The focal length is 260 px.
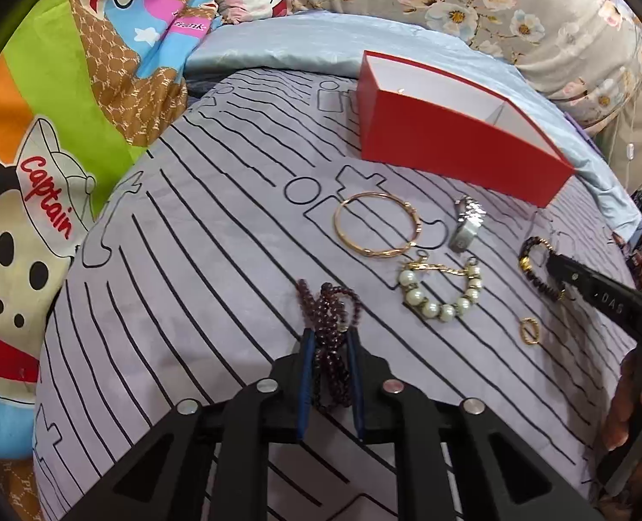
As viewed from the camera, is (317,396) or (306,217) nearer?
(317,396)

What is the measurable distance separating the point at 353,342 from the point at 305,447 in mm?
56

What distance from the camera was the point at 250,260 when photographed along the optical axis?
0.145 m

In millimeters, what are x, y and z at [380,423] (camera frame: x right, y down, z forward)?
(17, 47, 63)

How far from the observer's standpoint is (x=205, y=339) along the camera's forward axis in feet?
0.390

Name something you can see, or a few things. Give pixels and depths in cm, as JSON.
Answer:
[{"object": "lilac bedspread", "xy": [180, 245], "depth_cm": 14.5}]

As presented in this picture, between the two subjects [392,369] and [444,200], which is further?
[444,200]

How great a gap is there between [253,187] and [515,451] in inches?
7.70

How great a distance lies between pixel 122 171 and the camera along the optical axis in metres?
0.217

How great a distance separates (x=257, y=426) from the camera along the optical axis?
6.0 cm

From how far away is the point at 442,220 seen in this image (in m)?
0.182

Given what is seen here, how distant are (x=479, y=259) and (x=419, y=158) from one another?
0.097 metres

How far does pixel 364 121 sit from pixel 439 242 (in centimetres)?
12.2

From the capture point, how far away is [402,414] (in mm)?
63

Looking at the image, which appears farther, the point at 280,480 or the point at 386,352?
the point at 386,352

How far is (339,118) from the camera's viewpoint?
0.246 meters

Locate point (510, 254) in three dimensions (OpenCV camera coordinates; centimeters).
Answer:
(15.1, -0.6, 17.2)

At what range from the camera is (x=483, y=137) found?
6.64 inches
